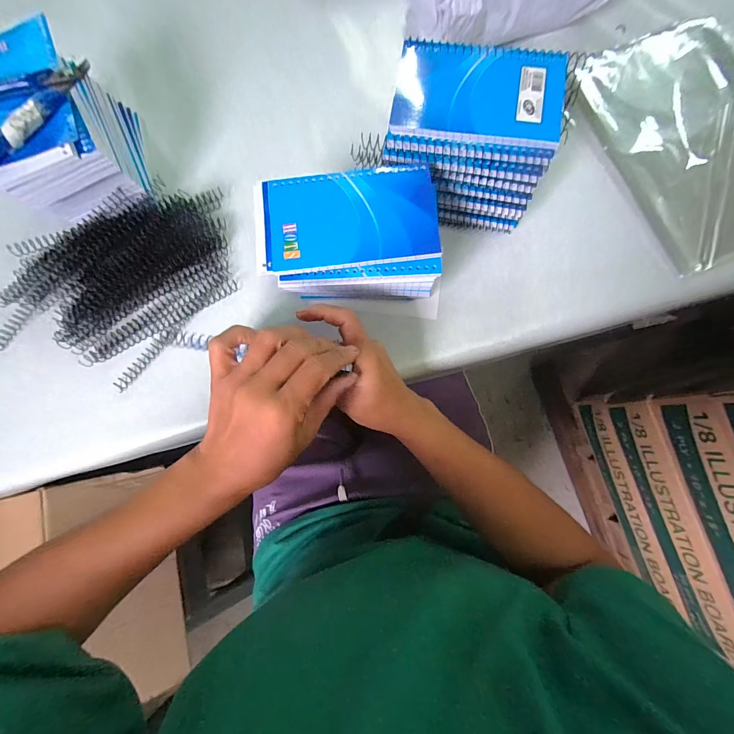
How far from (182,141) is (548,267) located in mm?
419

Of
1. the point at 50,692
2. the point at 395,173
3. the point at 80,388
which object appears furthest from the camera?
the point at 80,388

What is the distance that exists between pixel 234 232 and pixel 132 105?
0.19 metres

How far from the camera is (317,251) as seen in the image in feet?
0.89

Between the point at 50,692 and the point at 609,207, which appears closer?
the point at 50,692

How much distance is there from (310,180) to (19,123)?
23.1cm

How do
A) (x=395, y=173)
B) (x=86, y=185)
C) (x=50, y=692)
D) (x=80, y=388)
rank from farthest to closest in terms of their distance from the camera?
(x=80, y=388), (x=86, y=185), (x=395, y=173), (x=50, y=692)

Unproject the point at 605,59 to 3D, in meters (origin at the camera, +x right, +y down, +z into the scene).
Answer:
(0.257, -0.332, 0.372)

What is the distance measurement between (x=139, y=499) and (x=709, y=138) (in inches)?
24.49

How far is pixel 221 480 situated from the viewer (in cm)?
22.9

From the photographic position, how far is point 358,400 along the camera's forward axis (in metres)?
0.28

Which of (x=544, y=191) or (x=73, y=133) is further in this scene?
(x=544, y=191)

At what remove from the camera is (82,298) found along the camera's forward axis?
345 millimetres

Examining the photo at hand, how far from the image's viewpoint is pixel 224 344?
0.22 m

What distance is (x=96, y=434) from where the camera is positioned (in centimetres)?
33.8

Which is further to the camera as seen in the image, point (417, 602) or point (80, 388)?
point (80, 388)

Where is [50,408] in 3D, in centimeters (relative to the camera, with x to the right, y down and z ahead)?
(-31.6, 4.2, 34.4)

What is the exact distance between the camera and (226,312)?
1.164 feet

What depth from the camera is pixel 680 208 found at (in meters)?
0.34

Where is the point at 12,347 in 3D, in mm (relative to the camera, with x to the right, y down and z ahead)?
(-364, -20, 354)

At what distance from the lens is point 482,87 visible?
0.27 meters

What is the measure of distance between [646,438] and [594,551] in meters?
0.56

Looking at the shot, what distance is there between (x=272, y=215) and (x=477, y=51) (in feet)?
0.69
